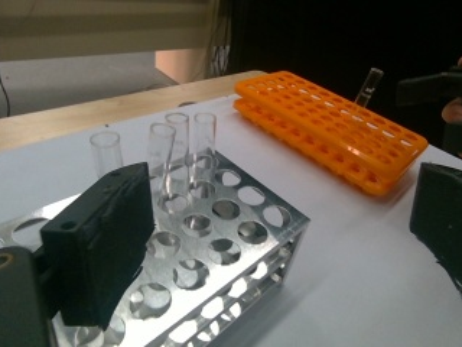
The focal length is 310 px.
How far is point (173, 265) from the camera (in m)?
0.16
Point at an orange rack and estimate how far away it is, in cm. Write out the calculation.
Position in the image: (354, 142)
Endpoints: (236, 85), (405, 170)
Span in the image = sqrt((405 - 236)**2 + (170 - 85)**2) = 189 px
True span ~ 24.0 cm
Distance = focal length * true span / span in the image = 310 * 24.0 / 189 = 39.4 cm
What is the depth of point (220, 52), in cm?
180.0
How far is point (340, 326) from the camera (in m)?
0.23
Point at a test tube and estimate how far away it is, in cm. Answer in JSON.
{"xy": [106, 139], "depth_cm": 16.5}
